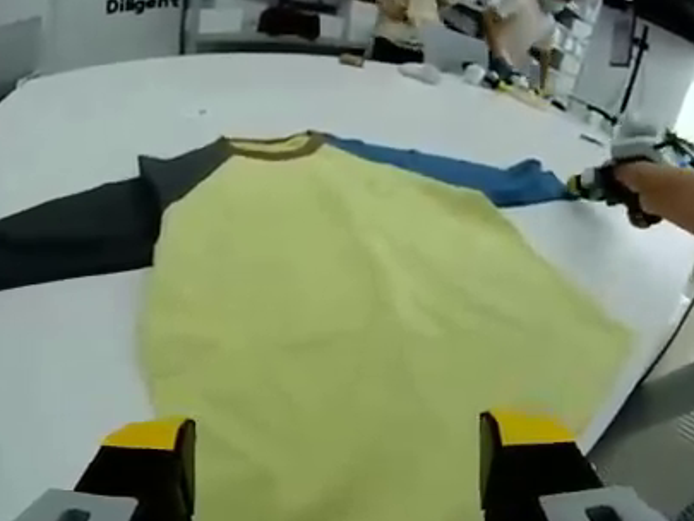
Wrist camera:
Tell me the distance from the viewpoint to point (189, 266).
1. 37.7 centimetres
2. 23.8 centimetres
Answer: 2
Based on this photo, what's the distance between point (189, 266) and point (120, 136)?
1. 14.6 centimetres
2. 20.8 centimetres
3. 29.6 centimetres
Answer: 3
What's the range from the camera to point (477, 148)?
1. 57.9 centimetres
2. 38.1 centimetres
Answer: 1
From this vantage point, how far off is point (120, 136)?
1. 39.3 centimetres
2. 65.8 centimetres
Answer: 1
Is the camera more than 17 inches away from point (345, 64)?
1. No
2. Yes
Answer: 2
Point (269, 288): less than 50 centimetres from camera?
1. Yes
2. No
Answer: 1
